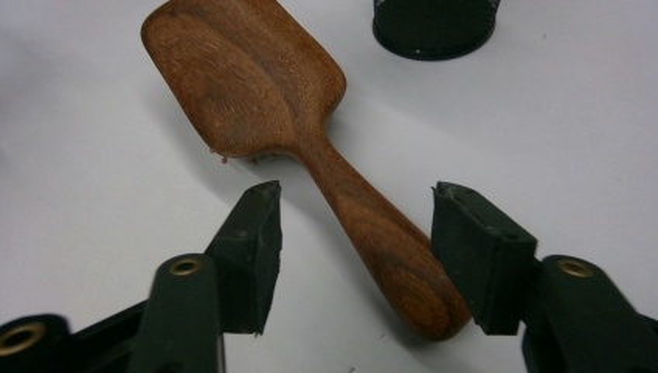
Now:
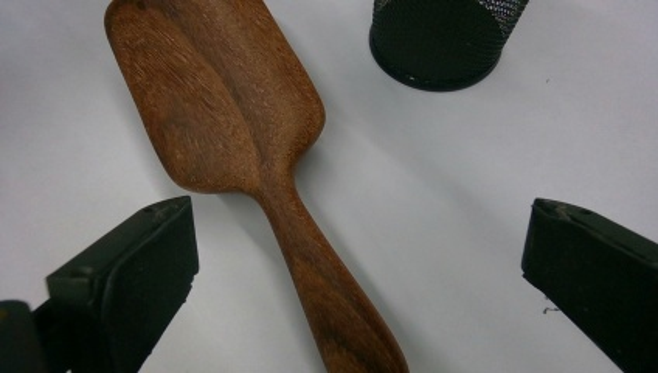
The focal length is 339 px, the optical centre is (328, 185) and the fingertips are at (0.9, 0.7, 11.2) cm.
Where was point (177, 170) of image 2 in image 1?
[216, 137]
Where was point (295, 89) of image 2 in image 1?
[316, 58]
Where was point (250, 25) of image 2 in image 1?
[269, 16]
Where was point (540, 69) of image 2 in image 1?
[535, 26]
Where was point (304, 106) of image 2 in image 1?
[327, 70]
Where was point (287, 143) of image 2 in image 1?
[316, 100]
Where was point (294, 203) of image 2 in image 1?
[330, 149]
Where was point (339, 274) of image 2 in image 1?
[383, 204]
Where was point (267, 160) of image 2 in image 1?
[300, 115]
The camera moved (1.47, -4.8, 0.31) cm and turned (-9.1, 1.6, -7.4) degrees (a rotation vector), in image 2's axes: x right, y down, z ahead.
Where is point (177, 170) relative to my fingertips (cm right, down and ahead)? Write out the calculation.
Match in image 1: (216, 137)
Lens distortion: small
Corrected for the turn = (216, 137) rotated by (9.1, -1.6, 7.4) degrees = (212, 64)
Shift in y = 64 − 170 = -106 px
Pixels from centre = 64 − 185 = -121 px
Depth = (focal length × move down − pixels from centre × move ahead) / shift = (339 × (-4.8) − (-121) × 0.31) / (-106) = (-1627.2 − (-37.51)) / (-106) = -1589.69 / (-106) = 15.0 cm
Right of the camera = (x − centre x) × depth / focal length = (177 − 328) × 15.0 / 339 = -6.7 cm
Down from the camera = (y − centre y) × depth / focal length = (170 − 185) × 15.0 / 339 = -0.7 cm
Offset = (right, down, depth) − fingertips = (-6.7, -0.7, 15.0) − (0.9, 0.7, 11.2) = (-7.6, -1.4, 3.8) cm
Between the fingers? no
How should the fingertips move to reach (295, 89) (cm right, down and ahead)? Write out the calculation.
Match in image 1: (316, 58)
Lens distortion: small
Corrected for the turn = (316, 58) rotated by (9.1, -1.6, 7.4) degrees = (327, -9)
Shift in y = -9 − 89 = -98 px
Pixels from centre = -9 − 185 = -194 px
Depth = (focal length × move down − pixels from centre × move ahead) / shift = (339 × (-4.8) − (-194) × 0.31) / (-98) = (-1627.2 − (-60.14)) / (-98) = -1567.06 / (-98) = 16.0 cm
Right of the camera = (x − centre x) × depth / focal length = (295 − 328) × 16.0 / 339 = -1.6 cm
Down from the camera = (y − centre y) × depth / focal length = (89 − 185) × 16.0 / 339 = -4.5 cm
Offset = (right, down, depth) − fingertips = (-1.6, -4.5, 16.0) − (0.9, 0.7, 11.2) = (-2.5, -5.2, 4.8) cm
Between the fingers? no
